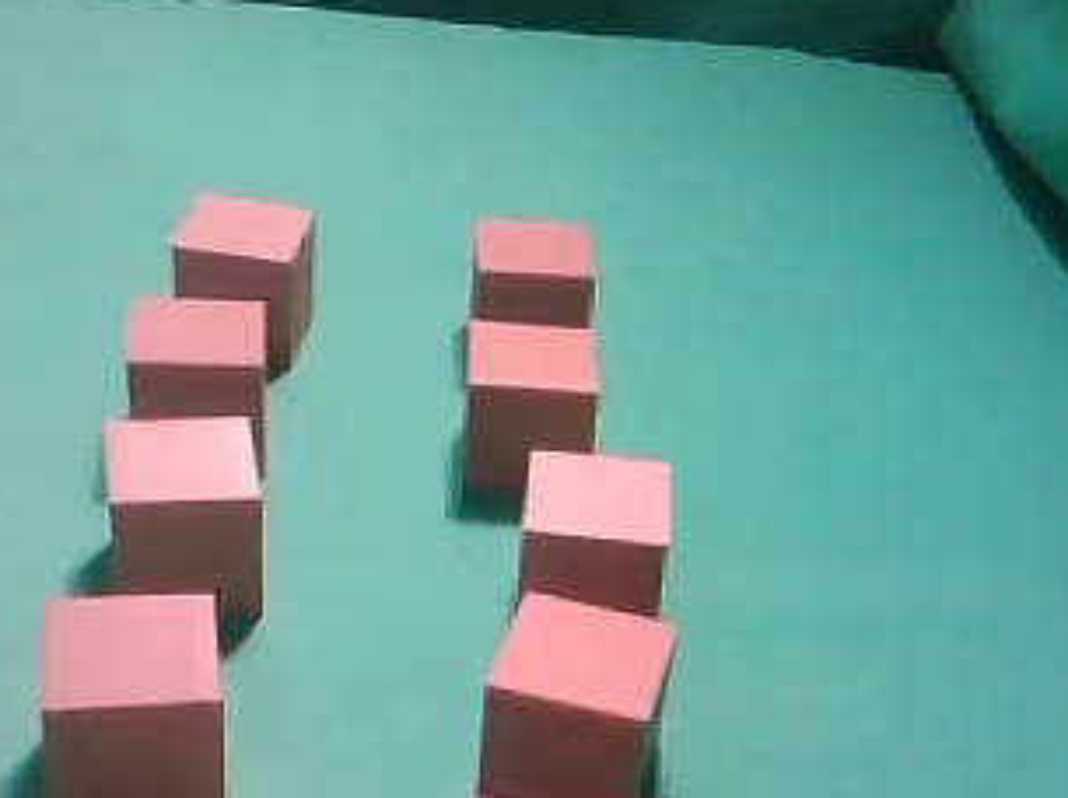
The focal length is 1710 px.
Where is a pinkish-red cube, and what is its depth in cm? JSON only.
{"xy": [236, 250], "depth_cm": 43.1}
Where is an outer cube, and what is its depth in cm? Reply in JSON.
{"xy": [127, 687], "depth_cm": 29.5}
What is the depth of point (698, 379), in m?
0.469
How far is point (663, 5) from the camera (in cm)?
69.7
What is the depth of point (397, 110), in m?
0.589
